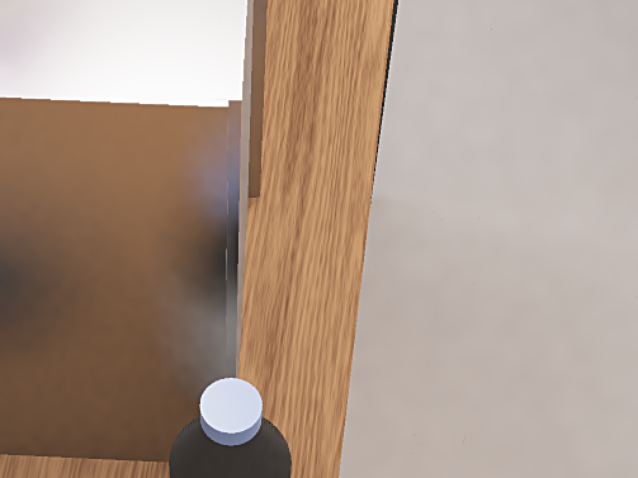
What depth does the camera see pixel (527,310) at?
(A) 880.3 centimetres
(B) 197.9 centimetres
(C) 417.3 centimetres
(B)
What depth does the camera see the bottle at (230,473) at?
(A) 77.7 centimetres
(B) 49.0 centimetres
(A)
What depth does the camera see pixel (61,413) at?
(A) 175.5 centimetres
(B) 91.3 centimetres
(B)
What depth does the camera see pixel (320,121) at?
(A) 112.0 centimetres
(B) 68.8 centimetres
(A)
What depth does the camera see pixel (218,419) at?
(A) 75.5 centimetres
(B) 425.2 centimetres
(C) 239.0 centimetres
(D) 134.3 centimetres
(A)
